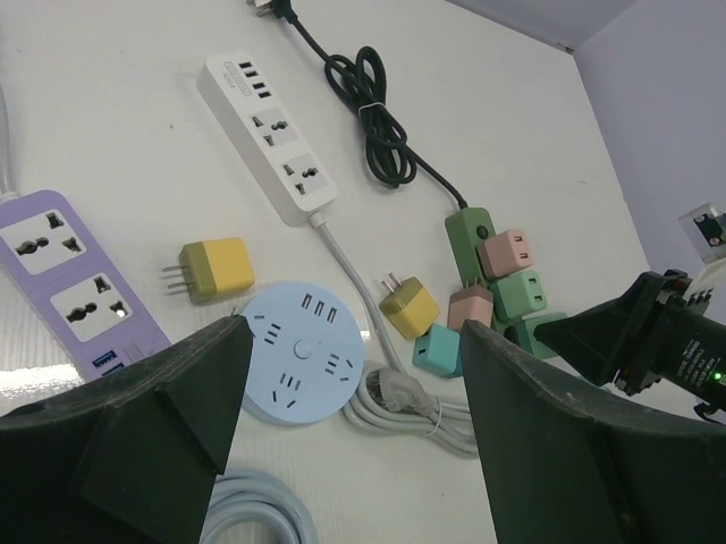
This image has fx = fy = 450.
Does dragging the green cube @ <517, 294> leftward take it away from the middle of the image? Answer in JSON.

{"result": "no"}

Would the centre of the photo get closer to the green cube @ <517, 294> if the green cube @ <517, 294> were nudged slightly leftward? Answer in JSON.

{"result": "yes"}

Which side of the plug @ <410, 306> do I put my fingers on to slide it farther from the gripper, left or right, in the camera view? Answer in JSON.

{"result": "left"}

